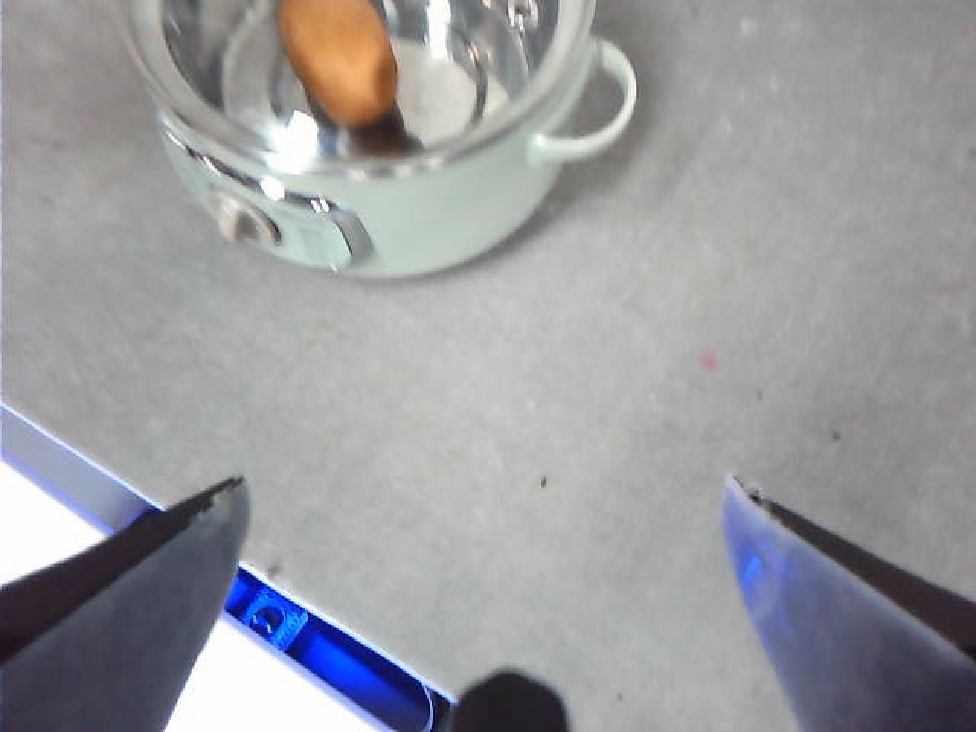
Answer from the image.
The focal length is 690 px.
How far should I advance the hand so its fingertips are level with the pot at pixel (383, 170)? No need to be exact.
The fingertips would draw even with the pot at pixel (383, 170) after a forward move of 22 cm.
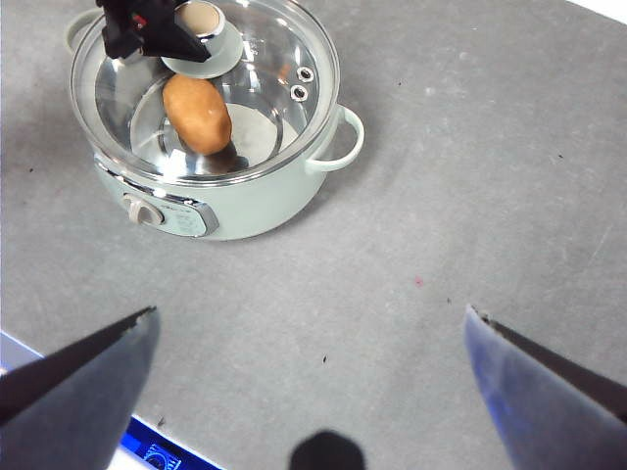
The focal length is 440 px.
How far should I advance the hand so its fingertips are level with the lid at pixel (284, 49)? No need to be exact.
The fingertips would draw even with the lid at pixel (284, 49) after a forward move of 37 cm.
